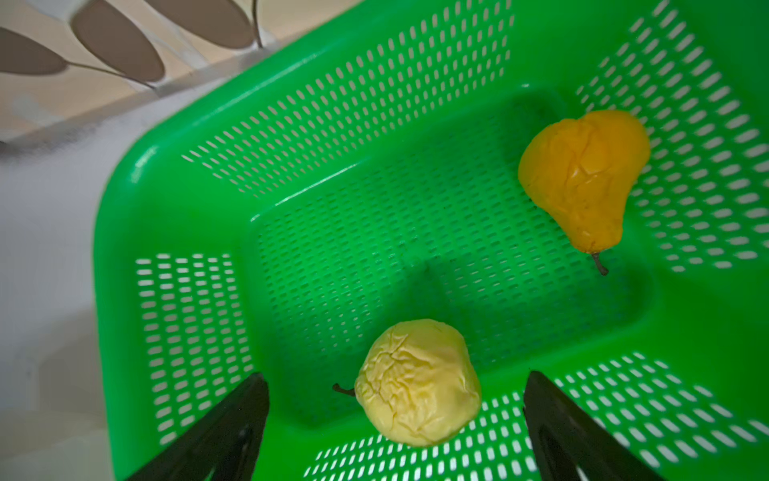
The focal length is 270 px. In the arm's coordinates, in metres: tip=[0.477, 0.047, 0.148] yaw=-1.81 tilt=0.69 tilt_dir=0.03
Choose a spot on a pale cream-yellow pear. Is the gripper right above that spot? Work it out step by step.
Pale cream-yellow pear: at (416, 382)
Going straight down, the gripper lands at: (416, 351)
Offset right in the image ≈ 0.001 m
Offset up in the image ≈ -0.015 m
Image right, in the arm's axes = (cos(yaw), sin(yaw)) = (cos(-1.81), sin(-1.81)) = (-0.237, -0.972)
Image up, in the arm's axes = (-sin(yaw), cos(yaw)) = (0.972, -0.237)
Move = offset right × image right + offset up × image up = 0.001 × (-0.237, -0.972) + (-0.015) × (0.972, -0.237) = (-0.015, 0.003) m
Target = tip + move = (0.477, 0.047) + (-0.015, 0.003) = (0.462, 0.050) m
Length of the move = √((-0.015)² + 0.003²) = 0.015 m
Lined up (within 0.02 m)? 0.015 < 0.02, so yes
